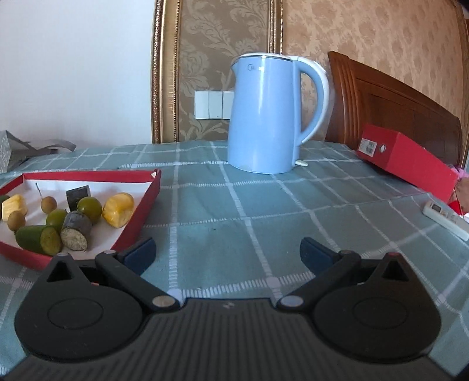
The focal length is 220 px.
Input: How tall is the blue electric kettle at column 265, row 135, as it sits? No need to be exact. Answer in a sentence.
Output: I'd say 22 cm.
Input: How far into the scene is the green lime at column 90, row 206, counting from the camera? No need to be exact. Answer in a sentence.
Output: The depth is 23 cm.
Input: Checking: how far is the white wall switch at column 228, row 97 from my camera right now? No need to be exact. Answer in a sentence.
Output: That's 64 cm.
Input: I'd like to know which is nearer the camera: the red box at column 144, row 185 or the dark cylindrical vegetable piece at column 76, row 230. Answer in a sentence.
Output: The dark cylindrical vegetable piece is the nearer one.
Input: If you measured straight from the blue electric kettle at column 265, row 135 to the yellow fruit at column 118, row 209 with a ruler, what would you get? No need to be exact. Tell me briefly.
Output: About 28 cm apart.
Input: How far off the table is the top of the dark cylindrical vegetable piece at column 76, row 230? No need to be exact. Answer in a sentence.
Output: It reaches 4 cm.
